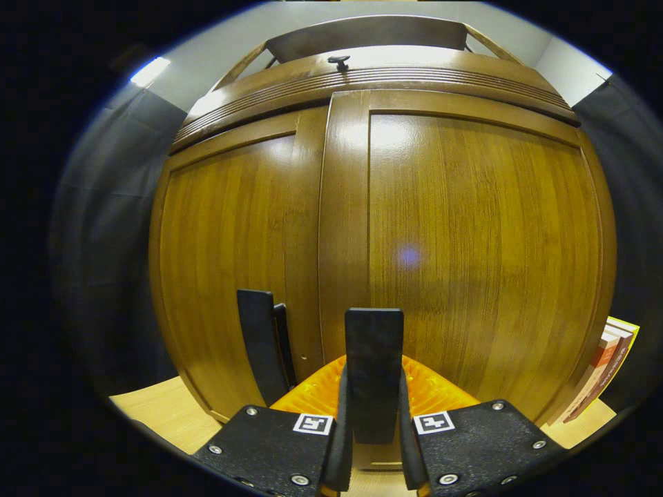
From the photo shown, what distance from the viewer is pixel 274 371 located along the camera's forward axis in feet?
0.464

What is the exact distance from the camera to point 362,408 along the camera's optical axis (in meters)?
0.097

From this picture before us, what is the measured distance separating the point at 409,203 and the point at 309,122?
0.139 m

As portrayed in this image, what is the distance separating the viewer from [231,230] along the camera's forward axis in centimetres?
20.8

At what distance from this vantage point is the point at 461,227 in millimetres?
147

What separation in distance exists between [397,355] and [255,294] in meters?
0.101

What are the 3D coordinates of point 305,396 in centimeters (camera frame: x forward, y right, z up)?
(8.7, -1.7, -8.3)

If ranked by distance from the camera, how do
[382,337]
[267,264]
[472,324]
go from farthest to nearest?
[267,264], [472,324], [382,337]

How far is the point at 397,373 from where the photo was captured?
0.336 ft

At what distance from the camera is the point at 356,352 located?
0.114m

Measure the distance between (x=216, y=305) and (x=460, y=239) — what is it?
24.7 cm

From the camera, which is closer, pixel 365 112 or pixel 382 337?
pixel 382 337

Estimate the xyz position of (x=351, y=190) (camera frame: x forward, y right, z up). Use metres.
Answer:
(0.168, 0.015, 0.052)

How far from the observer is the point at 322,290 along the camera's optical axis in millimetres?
170

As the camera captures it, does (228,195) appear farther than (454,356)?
Yes

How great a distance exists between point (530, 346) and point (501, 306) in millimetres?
66

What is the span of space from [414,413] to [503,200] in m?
0.181

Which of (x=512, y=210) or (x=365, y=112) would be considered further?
(x=365, y=112)

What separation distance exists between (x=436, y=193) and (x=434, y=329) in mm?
124

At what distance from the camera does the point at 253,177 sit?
204 mm

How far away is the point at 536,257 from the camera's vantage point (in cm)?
12.5

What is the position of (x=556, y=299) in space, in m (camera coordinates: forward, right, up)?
(0.112, 0.196, -0.052)

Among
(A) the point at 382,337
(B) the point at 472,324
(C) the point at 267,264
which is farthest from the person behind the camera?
(C) the point at 267,264
